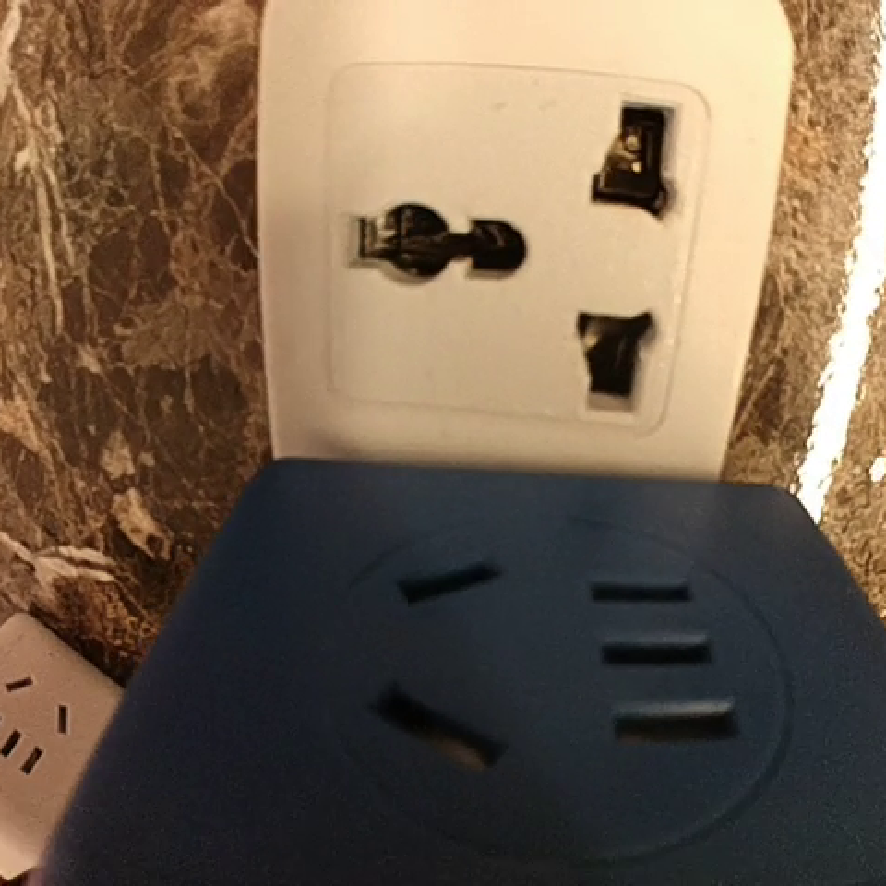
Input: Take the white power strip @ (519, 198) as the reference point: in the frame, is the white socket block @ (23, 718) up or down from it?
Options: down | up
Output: down
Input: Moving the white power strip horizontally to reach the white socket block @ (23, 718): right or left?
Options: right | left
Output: left
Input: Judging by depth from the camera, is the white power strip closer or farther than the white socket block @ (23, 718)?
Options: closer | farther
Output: closer
